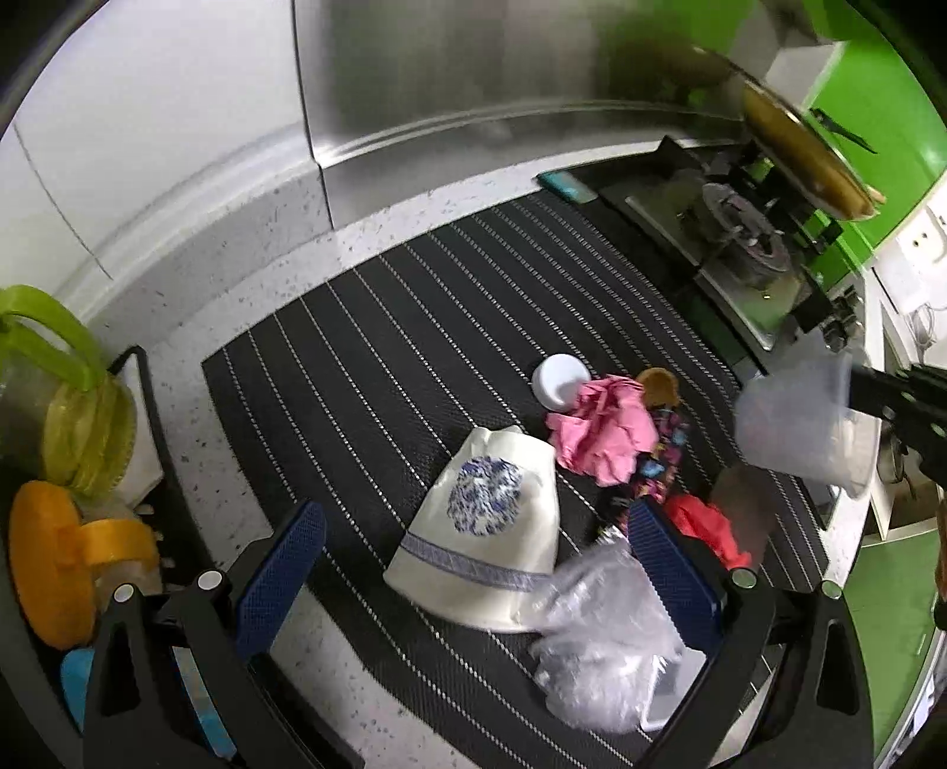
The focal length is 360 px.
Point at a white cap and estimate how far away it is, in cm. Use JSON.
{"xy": [560, 382], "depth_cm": 19.5}
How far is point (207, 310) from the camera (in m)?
0.20
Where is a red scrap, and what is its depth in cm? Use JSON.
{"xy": [705, 527], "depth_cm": 14.5}
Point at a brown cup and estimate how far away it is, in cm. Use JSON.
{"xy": [660, 385], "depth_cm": 20.0}
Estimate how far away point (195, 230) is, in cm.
15.3
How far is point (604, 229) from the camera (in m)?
0.27
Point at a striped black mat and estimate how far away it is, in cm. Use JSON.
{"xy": [415, 332], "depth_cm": 21.0}
